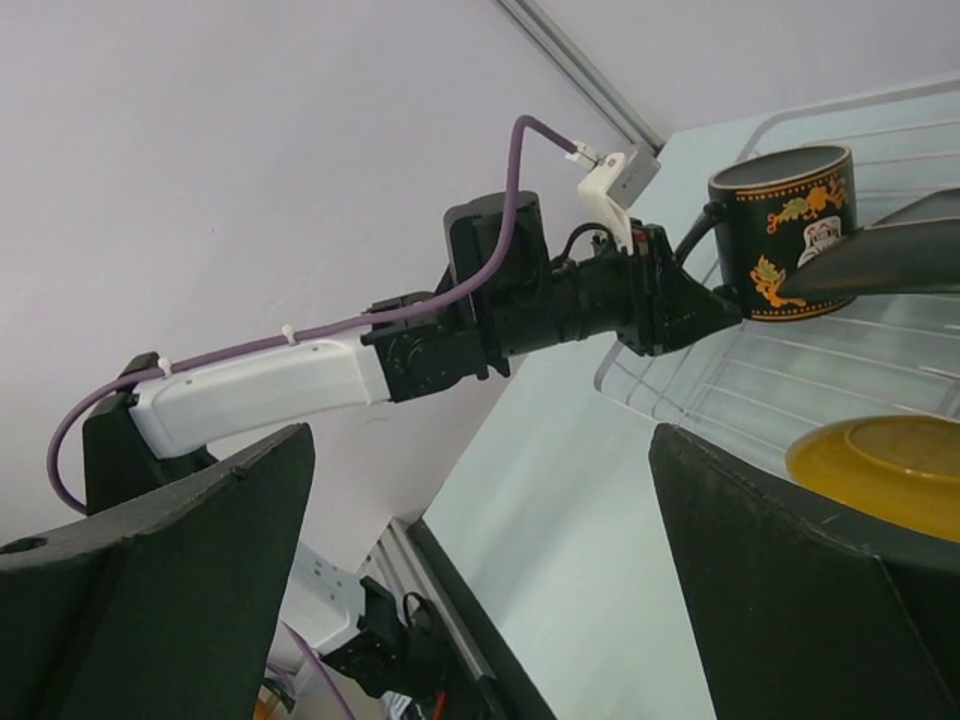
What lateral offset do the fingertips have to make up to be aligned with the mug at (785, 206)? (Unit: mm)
209 millimeters to the right.

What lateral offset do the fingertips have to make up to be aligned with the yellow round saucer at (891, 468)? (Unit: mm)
219 millimeters to the right.

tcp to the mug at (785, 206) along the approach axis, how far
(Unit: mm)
About 259 millimeters, forward only.

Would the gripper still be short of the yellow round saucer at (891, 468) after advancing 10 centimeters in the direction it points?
no

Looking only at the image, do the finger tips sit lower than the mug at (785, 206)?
Yes.

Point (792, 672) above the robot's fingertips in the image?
No.

